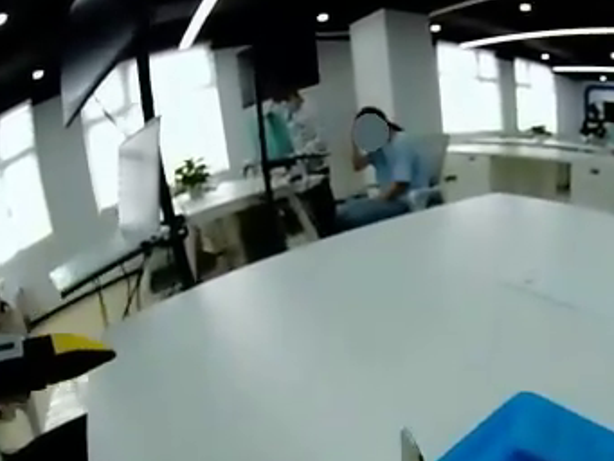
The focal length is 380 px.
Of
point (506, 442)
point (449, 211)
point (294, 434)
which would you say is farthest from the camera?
point (449, 211)

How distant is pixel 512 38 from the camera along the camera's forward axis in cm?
436.2

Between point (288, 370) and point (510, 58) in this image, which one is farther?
point (510, 58)

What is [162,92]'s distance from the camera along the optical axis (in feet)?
13.329

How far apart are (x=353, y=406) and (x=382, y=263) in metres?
0.359

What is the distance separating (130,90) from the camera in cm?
399.6

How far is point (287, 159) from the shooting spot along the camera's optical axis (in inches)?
71.14

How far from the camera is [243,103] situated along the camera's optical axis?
1962mm

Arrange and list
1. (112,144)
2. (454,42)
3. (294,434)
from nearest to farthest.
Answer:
(294,434) < (112,144) < (454,42)

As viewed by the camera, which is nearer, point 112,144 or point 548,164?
point 548,164

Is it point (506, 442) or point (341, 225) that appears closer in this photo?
point (506, 442)

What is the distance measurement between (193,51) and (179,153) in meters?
1.256

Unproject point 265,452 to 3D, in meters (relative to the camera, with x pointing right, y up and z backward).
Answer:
(-0.043, -0.177, -0.275)

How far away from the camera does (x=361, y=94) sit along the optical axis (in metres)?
4.198

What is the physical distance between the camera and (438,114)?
4.105 m

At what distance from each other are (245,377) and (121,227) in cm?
75.7

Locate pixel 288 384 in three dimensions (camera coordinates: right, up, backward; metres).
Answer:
(-0.022, -0.151, -0.361)

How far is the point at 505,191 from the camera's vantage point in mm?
2971

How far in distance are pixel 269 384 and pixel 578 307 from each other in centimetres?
38.5

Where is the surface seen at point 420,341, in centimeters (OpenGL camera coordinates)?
(12.1, -11.9, -38.4)

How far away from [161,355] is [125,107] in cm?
438.9

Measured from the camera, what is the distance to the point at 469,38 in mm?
4759

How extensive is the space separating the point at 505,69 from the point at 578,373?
637.4 cm
